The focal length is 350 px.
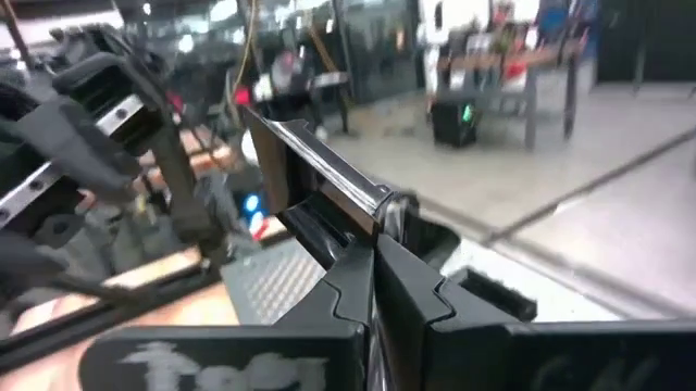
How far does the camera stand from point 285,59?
3888 millimetres

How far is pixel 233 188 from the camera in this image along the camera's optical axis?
2.228 meters

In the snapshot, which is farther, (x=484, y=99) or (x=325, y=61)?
(x=325, y=61)

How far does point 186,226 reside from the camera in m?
0.587

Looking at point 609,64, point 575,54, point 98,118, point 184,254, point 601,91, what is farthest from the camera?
point 601,91

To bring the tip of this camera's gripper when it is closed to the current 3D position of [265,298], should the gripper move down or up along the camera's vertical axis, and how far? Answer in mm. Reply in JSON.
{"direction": "down", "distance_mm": 81}

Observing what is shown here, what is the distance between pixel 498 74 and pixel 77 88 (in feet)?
11.752

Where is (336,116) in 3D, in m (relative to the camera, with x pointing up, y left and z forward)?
(1.019, 0.125, 4.688)

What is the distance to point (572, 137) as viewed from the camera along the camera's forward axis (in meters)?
3.204

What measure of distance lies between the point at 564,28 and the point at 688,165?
1493 millimetres

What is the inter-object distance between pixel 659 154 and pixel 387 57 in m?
3.243

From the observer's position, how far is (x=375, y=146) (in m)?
4.047

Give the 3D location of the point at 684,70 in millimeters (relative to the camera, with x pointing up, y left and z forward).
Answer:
(1259, -3452, 3571)

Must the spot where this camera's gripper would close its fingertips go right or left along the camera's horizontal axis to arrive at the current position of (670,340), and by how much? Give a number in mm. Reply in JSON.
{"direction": "right", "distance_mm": 21}

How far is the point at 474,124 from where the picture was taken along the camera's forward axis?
11.126 ft

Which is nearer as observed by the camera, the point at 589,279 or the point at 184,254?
the point at 184,254

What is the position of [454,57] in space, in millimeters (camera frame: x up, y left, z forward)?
(1390, -1098, 3576)

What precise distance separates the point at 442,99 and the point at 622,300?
2.468m

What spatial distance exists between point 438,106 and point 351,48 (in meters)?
1.775

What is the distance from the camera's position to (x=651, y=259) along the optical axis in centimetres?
163.1

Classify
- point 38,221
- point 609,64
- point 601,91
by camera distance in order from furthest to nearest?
1. point 601,91
2. point 609,64
3. point 38,221

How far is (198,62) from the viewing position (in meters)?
4.047

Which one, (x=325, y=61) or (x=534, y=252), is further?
(x=325, y=61)

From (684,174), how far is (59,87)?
3.125 metres

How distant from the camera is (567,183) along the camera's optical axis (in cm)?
244.1

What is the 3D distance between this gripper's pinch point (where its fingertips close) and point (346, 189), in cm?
2.4

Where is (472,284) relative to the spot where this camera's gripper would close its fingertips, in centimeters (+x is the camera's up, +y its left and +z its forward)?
(-5.1, -8.6, 16.0)
